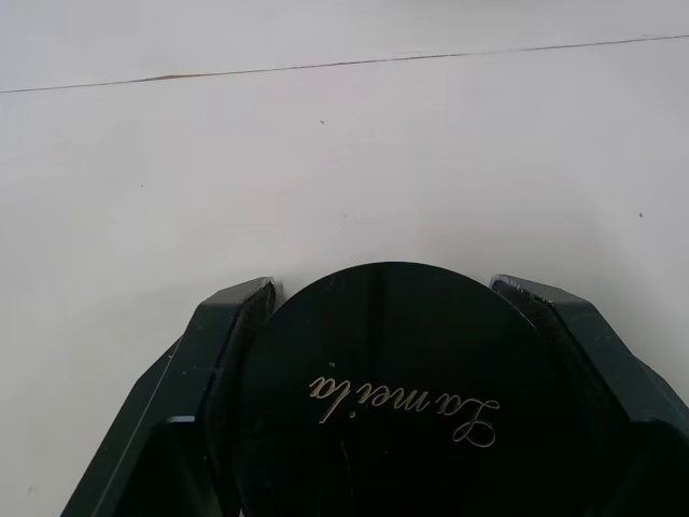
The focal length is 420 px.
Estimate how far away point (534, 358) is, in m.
0.07
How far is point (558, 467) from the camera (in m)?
0.06
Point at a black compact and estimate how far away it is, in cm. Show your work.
Position in the image: (405, 388)
Endpoints: (132, 389), (672, 389)
Span in the image = 672 - 132 = 540 px
Actual span ~ 8.0 cm
Depth = focal length * actual span / span in the image = 420 * 8.0 / 540 = 6.2 cm
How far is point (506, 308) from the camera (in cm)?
7.4
